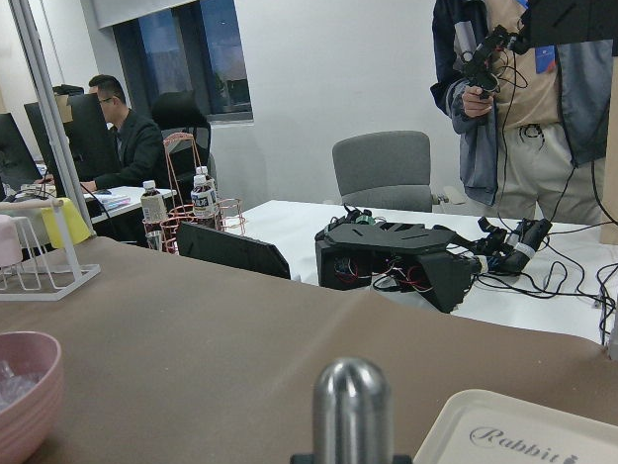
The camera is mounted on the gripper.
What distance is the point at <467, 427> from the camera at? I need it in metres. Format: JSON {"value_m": 0.435}
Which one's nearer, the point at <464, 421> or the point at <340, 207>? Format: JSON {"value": "point at <464, 421>"}
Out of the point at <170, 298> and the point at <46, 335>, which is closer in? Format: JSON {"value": "point at <46, 335>"}
